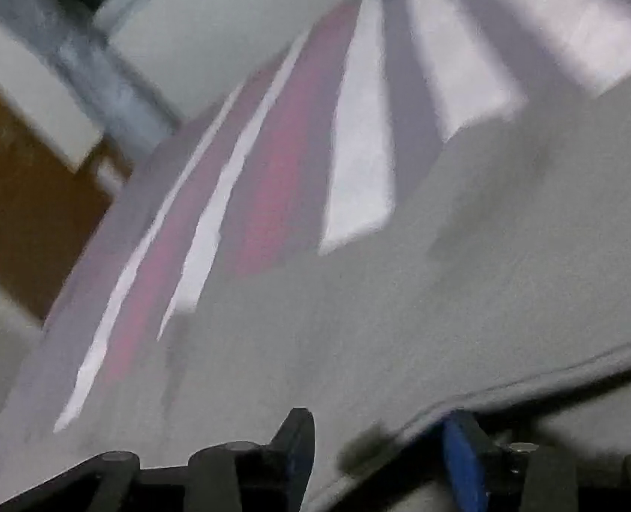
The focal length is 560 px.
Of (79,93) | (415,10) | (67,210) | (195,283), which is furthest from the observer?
(67,210)

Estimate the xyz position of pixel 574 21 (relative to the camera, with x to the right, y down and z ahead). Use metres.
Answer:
(0.175, -0.168, 0.336)

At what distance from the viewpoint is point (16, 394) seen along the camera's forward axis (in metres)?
0.748

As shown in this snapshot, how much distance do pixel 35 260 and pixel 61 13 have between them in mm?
1059

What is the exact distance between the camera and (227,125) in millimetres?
959

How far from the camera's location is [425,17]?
577 mm

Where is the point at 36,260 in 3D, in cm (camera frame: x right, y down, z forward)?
(-119.3, 0.2, 216.8)

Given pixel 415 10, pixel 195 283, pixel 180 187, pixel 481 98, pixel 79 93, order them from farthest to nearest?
pixel 79 93 > pixel 180 187 > pixel 415 10 > pixel 195 283 > pixel 481 98

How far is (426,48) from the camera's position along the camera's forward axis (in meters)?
0.496

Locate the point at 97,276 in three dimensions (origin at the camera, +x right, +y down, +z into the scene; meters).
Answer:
(-0.351, 0.029, 0.845)

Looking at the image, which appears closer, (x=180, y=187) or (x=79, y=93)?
(x=180, y=187)

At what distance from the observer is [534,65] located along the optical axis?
0.330m

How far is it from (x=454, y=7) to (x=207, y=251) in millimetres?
354

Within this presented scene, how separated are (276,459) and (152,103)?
1.822 meters

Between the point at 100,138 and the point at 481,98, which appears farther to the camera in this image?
the point at 100,138

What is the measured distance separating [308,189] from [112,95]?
58.31 inches

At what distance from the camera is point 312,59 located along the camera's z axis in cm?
86.1

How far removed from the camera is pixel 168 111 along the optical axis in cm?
181.2

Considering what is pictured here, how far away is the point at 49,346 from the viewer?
78.3 cm

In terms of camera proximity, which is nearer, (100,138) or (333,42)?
(333,42)

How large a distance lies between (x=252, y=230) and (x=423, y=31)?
278 mm

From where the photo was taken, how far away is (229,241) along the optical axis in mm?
489

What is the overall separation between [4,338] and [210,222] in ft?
7.210
